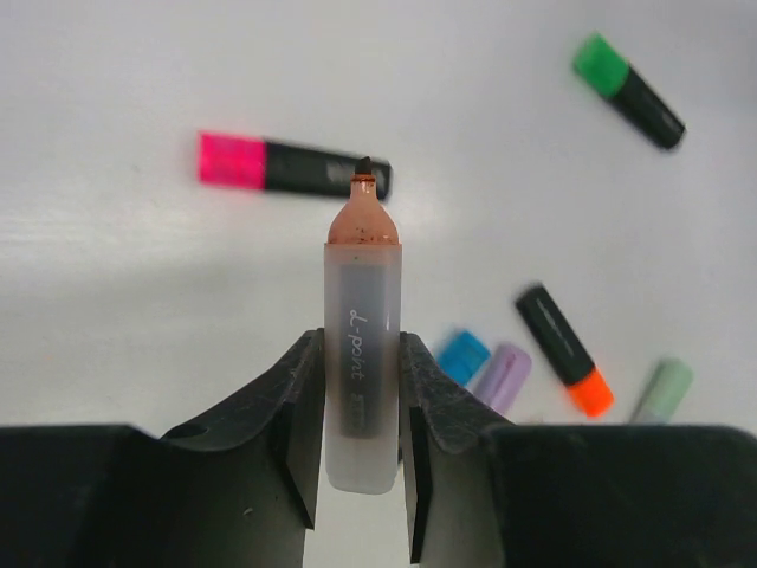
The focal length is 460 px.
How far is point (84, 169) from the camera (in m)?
0.221
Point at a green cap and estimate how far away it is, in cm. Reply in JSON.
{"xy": [597, 62], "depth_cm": 30.2}
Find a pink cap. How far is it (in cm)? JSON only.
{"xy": [232, 160], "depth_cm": 23.1}
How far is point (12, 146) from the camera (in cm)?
21.1
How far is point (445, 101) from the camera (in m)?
0.280
